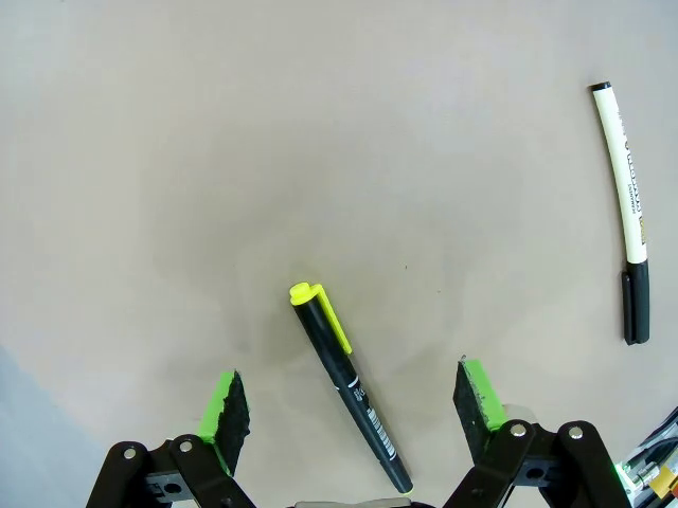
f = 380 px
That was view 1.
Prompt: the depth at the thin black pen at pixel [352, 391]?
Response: 15.7 cm.

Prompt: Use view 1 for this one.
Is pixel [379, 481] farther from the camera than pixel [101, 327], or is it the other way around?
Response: Pixel [379, 481].

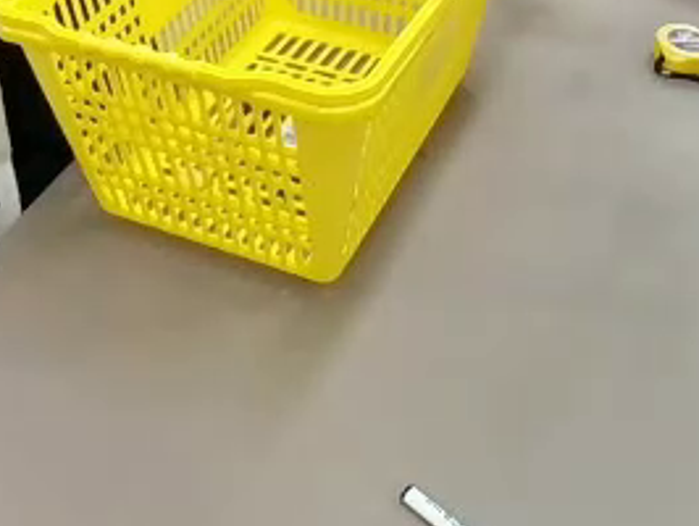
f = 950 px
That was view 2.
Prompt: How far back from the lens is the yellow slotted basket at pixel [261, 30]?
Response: 83.3 cm.

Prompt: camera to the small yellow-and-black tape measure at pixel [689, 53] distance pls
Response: 80.7 cm.

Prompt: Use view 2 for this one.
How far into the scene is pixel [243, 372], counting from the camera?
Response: 59.2 cm.

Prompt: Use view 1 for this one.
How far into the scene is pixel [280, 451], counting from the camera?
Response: 18.0 cm.

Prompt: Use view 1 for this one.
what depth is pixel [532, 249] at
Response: 15.5 cm.

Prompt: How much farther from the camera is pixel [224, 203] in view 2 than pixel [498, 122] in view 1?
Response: 46.1 cm.

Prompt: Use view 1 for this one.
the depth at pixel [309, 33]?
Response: 13.0 cm.

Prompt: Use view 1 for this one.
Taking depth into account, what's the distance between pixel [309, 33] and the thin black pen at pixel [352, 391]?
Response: 14.7 cm.

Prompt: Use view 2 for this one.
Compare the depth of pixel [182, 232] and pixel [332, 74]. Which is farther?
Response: Pixel [332, 74].

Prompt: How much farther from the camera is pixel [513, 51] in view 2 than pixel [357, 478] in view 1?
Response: 64.7 cm.

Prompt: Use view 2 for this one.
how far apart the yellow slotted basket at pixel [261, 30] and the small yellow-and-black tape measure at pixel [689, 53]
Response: 38.6 cm.

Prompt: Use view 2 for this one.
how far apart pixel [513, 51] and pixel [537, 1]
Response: 9.8 cm.

